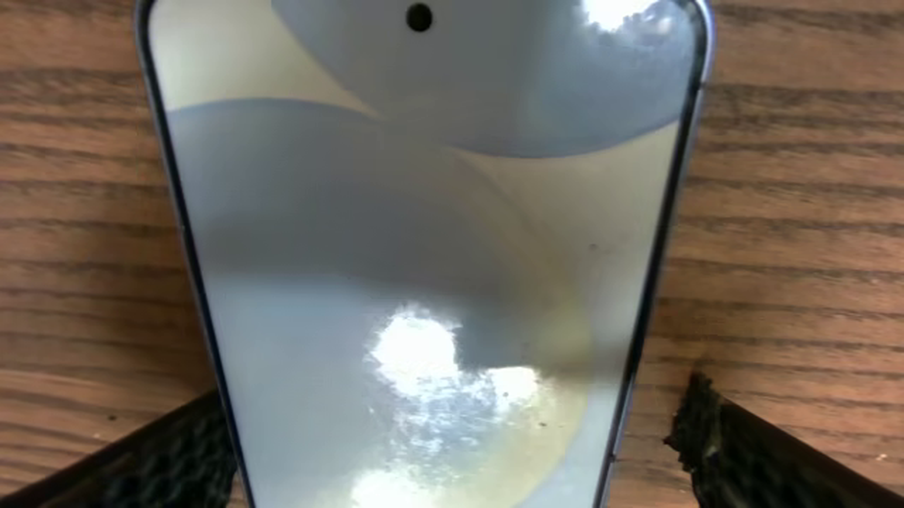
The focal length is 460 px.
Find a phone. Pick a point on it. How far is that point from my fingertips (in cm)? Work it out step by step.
Where the fingertips would meet: at (448, 417), depth: about 9.5 cm
Phone: at (425, 150), depth: about 7.3 cm
Forward = object depth - fingertip depth = 7.3 - 9.5 = -2.2 cm
Right of the fingertips: about -0.3 cm
Down from the fingertips: about -5.0 cm
Distance = sqrt(forward^2 + right^2 + down^2) = sqrt((-2.2)^2 + (-0.3)^2 + (-5.0)^2) = 5.5 cm
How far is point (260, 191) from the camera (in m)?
0.075
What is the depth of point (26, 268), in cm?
8.3
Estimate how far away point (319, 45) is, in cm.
6.7
